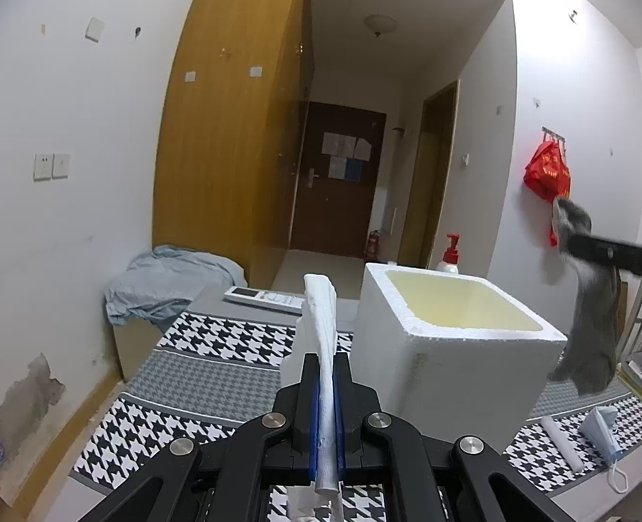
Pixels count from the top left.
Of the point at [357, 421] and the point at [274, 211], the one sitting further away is the point at [274, 211].
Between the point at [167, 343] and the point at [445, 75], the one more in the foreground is the point at [167, 343].
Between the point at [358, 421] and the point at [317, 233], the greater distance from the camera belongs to the point at [317, 233].
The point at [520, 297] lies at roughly 1.5 m from the camera.
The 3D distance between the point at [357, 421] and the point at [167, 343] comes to 0.4 m.
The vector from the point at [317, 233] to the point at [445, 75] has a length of 2.6 m.
